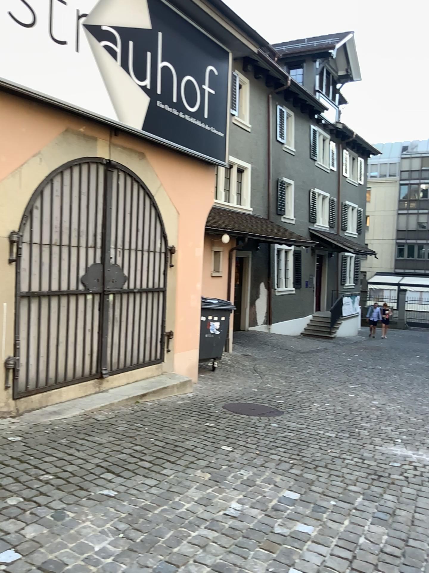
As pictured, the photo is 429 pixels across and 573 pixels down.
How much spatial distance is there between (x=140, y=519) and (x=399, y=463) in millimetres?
2393

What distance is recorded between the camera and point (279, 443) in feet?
14.3

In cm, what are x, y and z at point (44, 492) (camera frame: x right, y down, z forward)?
(-104, 130, 292)

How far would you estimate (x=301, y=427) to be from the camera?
16.0 ft

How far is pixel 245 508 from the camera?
2.97 meters

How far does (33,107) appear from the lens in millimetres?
4535

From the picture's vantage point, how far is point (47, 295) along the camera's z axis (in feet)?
15.8

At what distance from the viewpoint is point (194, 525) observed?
2.69m

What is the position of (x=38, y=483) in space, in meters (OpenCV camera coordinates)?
(-1.12, 1.29, 3.03)

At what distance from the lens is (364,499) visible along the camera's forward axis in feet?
10.8

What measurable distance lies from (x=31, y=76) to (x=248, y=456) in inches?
150

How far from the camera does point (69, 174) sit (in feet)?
16.3

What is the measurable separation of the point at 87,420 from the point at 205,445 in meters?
1.18

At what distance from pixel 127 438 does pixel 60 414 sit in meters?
0.91

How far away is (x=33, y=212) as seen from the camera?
4.64 m

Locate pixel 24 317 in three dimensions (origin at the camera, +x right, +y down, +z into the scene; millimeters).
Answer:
(-1845, 367, 4641)
